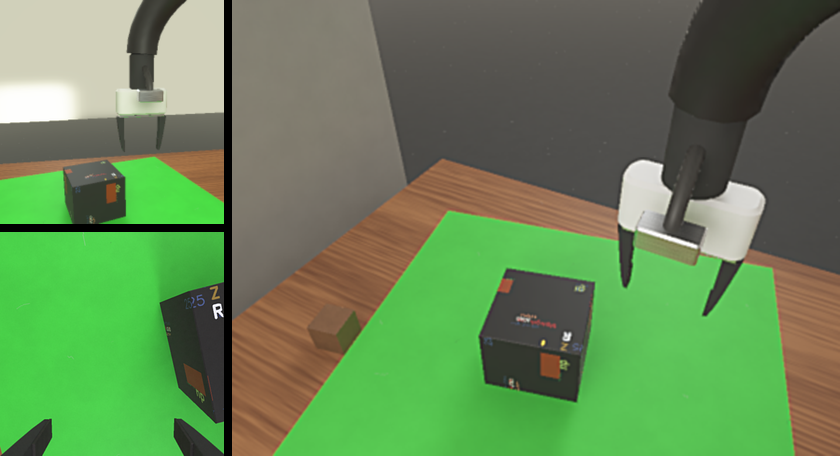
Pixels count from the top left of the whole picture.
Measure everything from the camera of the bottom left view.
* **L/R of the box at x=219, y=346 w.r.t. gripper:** right
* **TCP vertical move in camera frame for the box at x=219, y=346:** up
